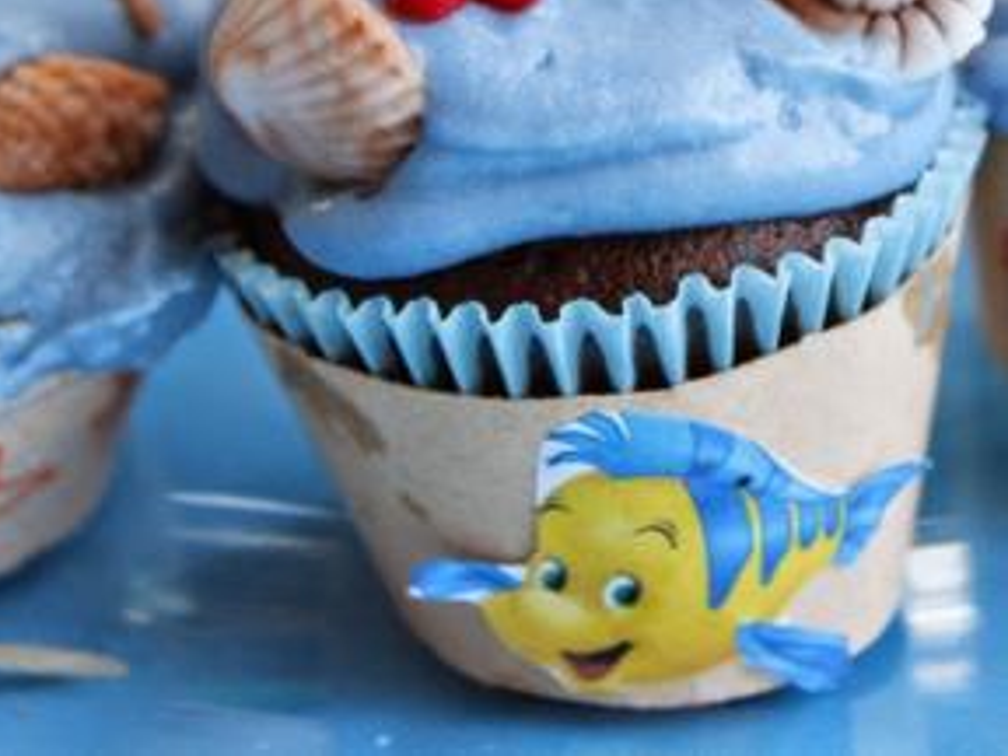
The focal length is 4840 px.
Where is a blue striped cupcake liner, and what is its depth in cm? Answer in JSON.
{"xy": [638, 323], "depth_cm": 42.3}
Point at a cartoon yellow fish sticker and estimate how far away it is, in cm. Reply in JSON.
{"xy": [670, 558], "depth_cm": 43.6}
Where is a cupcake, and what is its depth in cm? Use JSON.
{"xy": [610, 229], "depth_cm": 42.2}
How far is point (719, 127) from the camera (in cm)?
41.9
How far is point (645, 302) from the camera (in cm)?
42.3
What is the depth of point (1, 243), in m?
0.45
